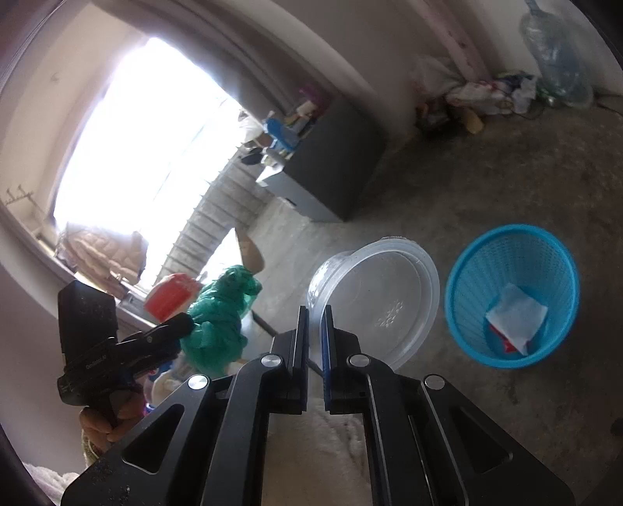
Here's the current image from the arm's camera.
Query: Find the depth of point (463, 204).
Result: 66.9 centimetres
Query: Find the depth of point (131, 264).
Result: 167.0 centimetres
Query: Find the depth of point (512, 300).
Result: 40.6 centimetres
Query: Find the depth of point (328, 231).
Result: 119.7 centimetres
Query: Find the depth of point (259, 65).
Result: 99.8 centimetres
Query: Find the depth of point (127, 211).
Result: 181.1 centimetres
